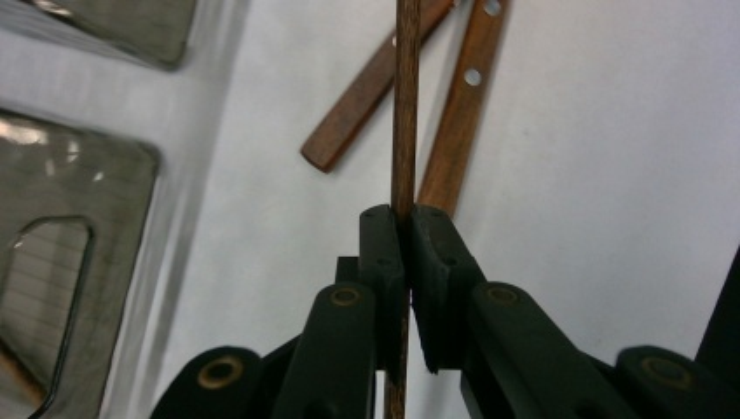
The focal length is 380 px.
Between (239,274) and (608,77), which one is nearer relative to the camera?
(608,77)

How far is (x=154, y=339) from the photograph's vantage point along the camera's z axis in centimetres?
18.5

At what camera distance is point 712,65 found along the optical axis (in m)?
0.145

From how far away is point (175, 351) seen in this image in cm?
18.4

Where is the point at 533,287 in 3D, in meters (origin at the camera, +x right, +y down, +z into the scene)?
(0.068, 0.032, 0.158)

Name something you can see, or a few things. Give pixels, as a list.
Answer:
- thin wooden chopstick [404,105]

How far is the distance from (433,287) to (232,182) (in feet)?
0.426

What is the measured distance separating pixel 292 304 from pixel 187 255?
5.7 cm

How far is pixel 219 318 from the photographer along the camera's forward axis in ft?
0.589

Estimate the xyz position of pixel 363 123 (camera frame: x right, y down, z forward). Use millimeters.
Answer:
(-3, -37, 160)

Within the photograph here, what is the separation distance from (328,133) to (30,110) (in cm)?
16.0

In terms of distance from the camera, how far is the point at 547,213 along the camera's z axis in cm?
15.6

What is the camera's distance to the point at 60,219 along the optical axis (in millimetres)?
136

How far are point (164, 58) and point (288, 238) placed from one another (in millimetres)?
97

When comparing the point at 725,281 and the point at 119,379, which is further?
the point at 119,379

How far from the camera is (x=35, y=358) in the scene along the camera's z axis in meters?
0.193

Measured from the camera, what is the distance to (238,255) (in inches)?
6.97

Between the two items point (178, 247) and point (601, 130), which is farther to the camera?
point (178, 247)
